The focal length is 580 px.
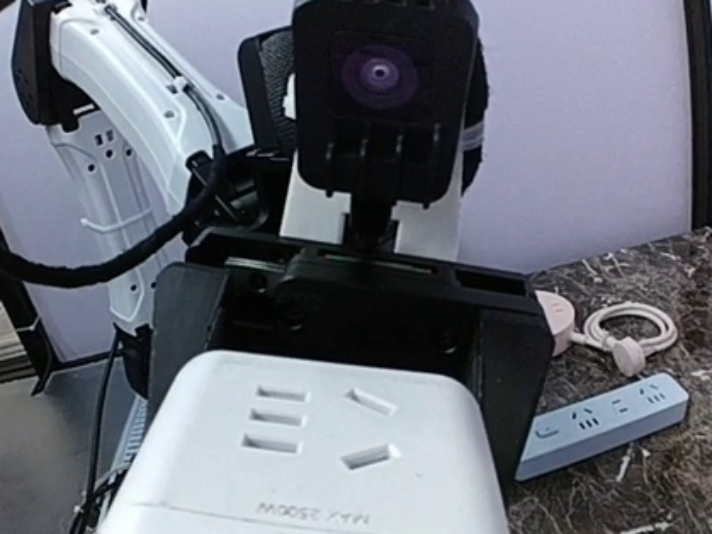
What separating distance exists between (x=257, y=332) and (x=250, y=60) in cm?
14.3

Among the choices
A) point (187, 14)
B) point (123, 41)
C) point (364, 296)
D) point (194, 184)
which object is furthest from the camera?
point (187, 14)

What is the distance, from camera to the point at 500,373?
128mm

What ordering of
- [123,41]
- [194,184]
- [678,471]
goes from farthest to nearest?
[678,471], [123,41], [194,184]

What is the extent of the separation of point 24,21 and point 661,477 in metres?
0.59

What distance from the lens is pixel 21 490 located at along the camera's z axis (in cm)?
52.0

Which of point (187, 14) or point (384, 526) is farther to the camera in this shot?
point (187, 14)

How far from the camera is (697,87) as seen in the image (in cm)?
73.4

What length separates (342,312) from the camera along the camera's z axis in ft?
0.46

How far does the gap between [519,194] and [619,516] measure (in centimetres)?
47.6

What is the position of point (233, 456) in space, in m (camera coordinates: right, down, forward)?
(-0.017, 0.026, 0.076)

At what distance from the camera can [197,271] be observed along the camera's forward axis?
138 millimetres

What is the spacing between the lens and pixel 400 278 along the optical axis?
0.484 ft

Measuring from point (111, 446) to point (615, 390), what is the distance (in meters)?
0.51

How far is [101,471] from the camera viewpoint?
1.759 feet

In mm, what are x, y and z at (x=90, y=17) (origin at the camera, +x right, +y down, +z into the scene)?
(-167, -163, 326)

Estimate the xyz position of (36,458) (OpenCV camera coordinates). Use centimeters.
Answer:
(-36.3, 21.7, 57.0)

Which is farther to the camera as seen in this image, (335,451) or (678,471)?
(678,471)

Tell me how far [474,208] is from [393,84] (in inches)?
26.13

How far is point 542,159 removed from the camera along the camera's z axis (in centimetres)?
75.2

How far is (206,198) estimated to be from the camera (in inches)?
10.79

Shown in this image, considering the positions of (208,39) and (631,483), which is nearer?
(631,483)

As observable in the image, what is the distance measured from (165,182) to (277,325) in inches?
7.48
